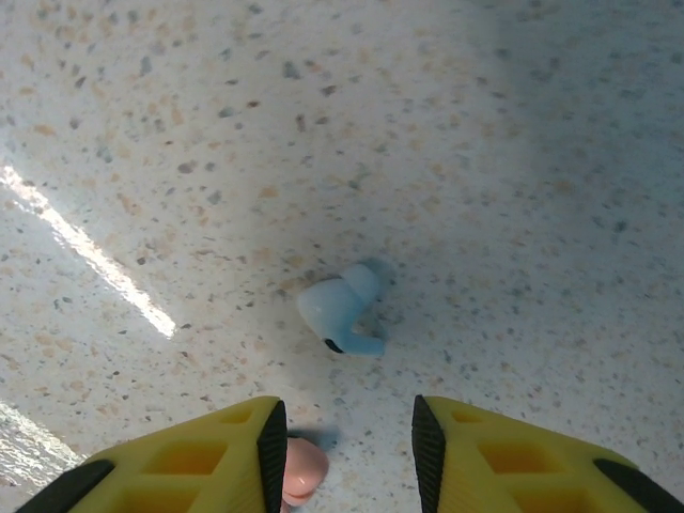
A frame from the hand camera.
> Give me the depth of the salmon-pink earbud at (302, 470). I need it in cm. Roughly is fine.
13 cm.
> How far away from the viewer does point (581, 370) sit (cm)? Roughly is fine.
15 cm.
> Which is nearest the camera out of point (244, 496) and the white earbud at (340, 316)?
Point (244, 496).
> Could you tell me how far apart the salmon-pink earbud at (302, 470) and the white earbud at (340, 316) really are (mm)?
54 mm.
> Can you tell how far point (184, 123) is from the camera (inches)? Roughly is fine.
4 in.
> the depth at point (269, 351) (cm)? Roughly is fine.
12 cm.
